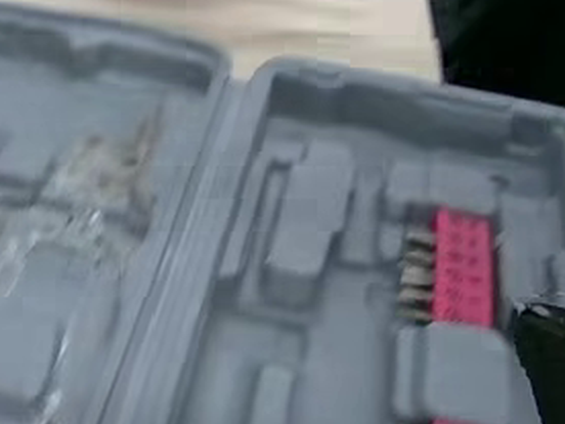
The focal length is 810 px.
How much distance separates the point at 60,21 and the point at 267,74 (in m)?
0.081

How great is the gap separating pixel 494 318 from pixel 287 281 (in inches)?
2.28

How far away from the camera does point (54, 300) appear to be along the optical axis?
8.42 inches

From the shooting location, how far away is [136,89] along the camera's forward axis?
0.287 m

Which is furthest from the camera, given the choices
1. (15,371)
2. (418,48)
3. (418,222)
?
(418,48)

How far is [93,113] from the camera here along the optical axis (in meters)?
0.274

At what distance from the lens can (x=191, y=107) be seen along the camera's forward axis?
277 millimetres

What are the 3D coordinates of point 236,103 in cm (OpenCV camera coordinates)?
(-1.7, -3.7, 27.8)

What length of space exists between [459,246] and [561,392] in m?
0.148

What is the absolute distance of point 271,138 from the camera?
0.274 m

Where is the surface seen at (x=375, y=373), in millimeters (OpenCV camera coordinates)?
(24, 42, 211)

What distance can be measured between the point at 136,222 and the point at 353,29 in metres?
0.145

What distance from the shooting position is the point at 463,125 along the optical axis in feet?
0.936

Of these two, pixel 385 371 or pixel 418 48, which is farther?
pixel 418 48

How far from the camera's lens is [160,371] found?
19.5 centimetres

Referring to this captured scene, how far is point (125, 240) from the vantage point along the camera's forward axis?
0.234 meters

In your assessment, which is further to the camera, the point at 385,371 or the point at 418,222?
the point at 418,222

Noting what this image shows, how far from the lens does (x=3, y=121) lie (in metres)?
0.264

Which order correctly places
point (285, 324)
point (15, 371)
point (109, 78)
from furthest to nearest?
point (109, 78) → point (285, 324) → point (15, 371)

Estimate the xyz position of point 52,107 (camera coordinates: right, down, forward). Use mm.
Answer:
(-80, -36, 274)

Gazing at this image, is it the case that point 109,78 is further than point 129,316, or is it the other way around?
point 109,78

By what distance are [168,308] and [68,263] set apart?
3.5 cm

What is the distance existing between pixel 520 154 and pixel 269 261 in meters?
0.107
